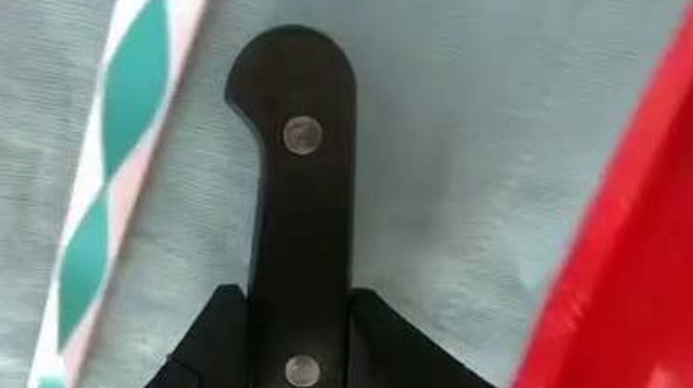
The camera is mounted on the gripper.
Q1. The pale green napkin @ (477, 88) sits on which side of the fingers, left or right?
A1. right

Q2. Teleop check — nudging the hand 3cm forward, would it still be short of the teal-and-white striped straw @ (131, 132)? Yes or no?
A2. no

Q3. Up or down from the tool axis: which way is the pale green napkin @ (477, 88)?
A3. up

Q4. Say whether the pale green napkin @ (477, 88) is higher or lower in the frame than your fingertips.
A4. higher

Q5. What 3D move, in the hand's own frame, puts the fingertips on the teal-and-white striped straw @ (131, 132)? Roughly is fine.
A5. left by 3cm; up by 3cm; forward by 1cm

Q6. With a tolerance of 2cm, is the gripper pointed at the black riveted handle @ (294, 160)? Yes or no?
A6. no

